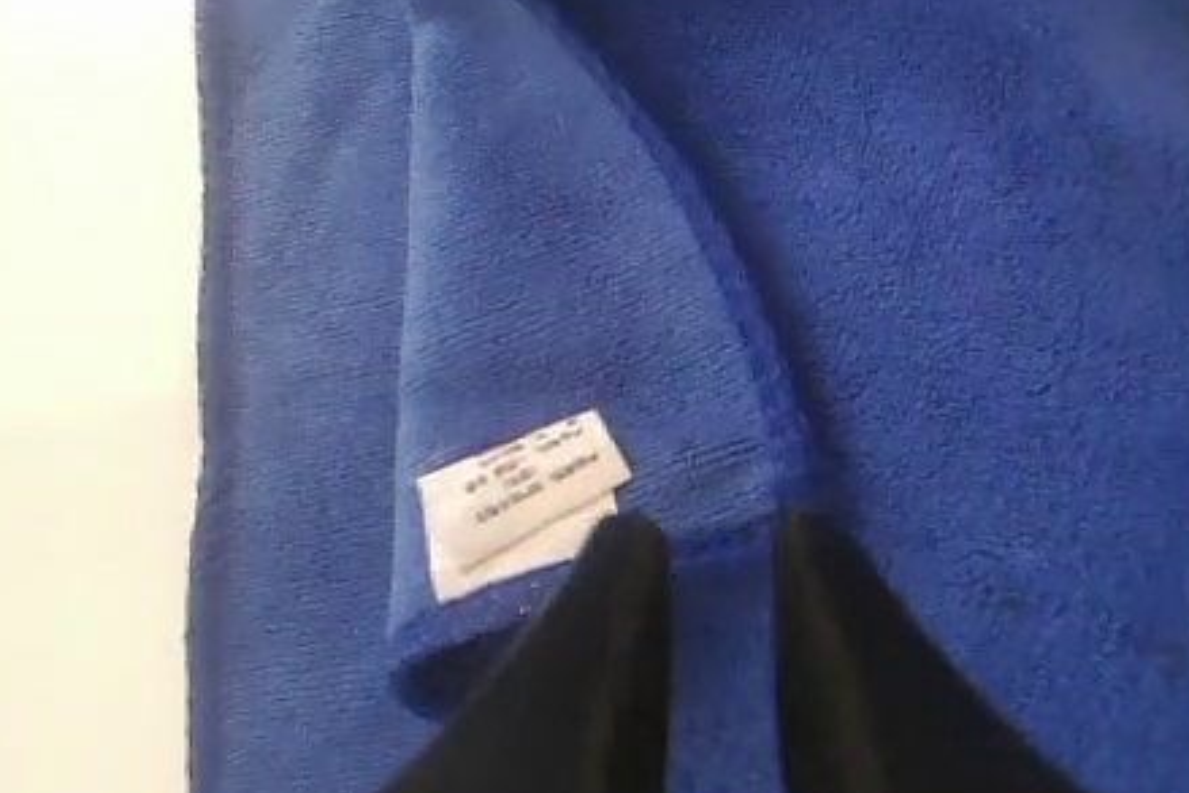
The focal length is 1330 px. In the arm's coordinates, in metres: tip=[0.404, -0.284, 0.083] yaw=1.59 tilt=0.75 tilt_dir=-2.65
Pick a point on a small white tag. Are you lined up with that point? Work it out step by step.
Small white tag: at (521, 504)
Spot straight below the gripper: (886, 622)
Error right in the image ≈ -0.045 m
Error up in the image ≈ 0.015 m
Image right, in the arm's axes = (cos(yaw), sin(yaw)) = (cos(1.59), sin(1.59)) = (-0.019, 1.000)
Image up, in the arm's axes = (-sin(yaw), cos(yaw)) = (-1.000, -0.019)
Move = error right * image right + error up * image up = -0.045 * (-0.019, 1.000) + 0.015 * (-1.000, -0.019) = (-0.014, -0.045) m
New position = tip + move = (0.404, -0.284) + (-0.014, -0.045) = (0.390, -0.329) m
Distance to move = sqrt((-0.014)^2 + (-0.045)^2) = 0.047 m
Lined up (within 0.02 m)? 0.047 >= 0.02, so no
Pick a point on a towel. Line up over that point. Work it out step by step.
Towel: at (984, 104)
Spot straight below the gripper: (886, 622)
Error right in the image ≈ 0.017 m
Error up in the image ≈ 0.068 m
Image right, in the arm's axes = (cos(yaw), sin(yaw)) = (cos(1.59), sin(1.59)) = (-0.019, 1.000)
Image up, in the arm's axes = (-sin(yaw), cos(yaw)) = (-1.000, -0.019)
Move = error right * image right + error up * image up = 0.017 * (-0.019, 1.000) + 0.068 * (-1.000, -0.019) = (-0.068, 0.016) m
New position = tip + move = (0.404, -0.284) + (-0.068, 0.016) = (0.336, -0.268) m
Distance to move = sqrt((-0.068)^2 + 0.016^2) = 0.070 m
Lined up to begin with (within 0.02 m)? 0.070 >= 0.02, so no
